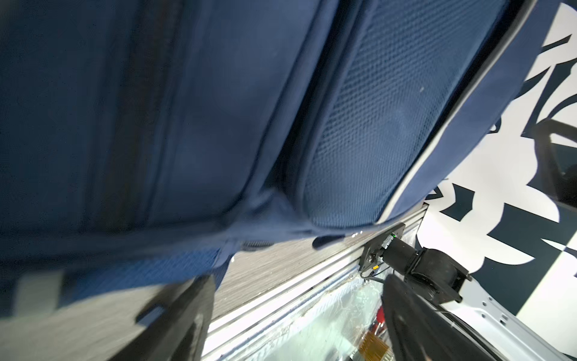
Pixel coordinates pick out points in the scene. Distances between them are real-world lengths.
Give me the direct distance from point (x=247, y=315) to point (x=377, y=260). 0.332 m
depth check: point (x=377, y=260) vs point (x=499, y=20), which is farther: Point (x=377, y=260)
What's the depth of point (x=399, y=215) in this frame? 0.163 m
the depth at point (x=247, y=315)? 0.234 m
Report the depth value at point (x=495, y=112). 0.144 m
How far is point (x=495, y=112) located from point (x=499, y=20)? 0.070 m
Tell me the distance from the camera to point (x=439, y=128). 0.125 m
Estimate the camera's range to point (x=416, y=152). 0.126 m
